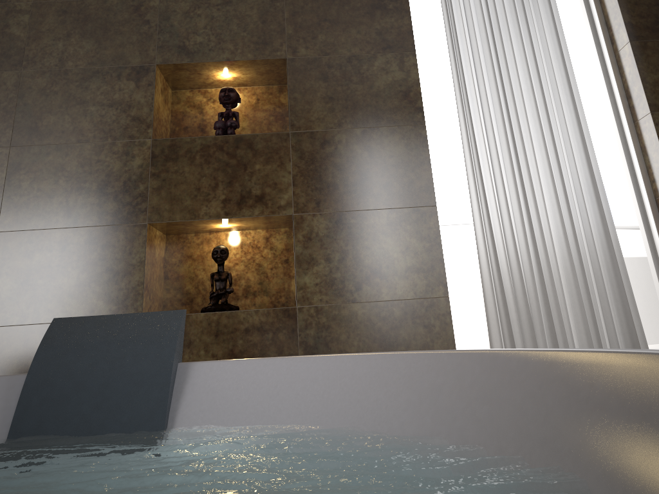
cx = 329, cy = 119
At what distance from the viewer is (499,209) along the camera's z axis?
2.26 metres

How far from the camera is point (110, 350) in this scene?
1.30 m

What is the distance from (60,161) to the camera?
7.61ft

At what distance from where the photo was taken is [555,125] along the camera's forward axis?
238 cm

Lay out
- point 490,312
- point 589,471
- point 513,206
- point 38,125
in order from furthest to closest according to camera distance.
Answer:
point 38,125 > point 513,206 > point 490,312 > point 589,471

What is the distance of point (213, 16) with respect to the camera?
2.59m

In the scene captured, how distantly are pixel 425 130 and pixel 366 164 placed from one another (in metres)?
0.30

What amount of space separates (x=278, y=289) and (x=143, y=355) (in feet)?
3.88

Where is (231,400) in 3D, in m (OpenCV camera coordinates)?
(-0.21, 0.60, 1.19)

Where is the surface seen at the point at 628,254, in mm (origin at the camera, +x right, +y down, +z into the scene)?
(1386, 627, 2579)

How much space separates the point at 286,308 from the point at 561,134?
1.36 meters

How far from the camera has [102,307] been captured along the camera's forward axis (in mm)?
2116

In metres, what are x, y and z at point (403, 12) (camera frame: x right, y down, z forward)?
(0.35, -0.50, 2.62)

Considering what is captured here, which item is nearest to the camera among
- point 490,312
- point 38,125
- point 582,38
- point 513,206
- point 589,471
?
point 589,471

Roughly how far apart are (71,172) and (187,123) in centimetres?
58

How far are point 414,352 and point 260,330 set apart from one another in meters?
1.19

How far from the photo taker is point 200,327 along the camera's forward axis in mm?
2097

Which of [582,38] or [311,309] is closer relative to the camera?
[311,309]

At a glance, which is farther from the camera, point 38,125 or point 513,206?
point 38,125

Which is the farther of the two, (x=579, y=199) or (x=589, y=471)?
(x=579, y=199)

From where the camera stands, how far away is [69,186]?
2.28m

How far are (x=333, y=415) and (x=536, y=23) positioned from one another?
81.4 inches

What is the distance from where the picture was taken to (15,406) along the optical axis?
1216 millimetres
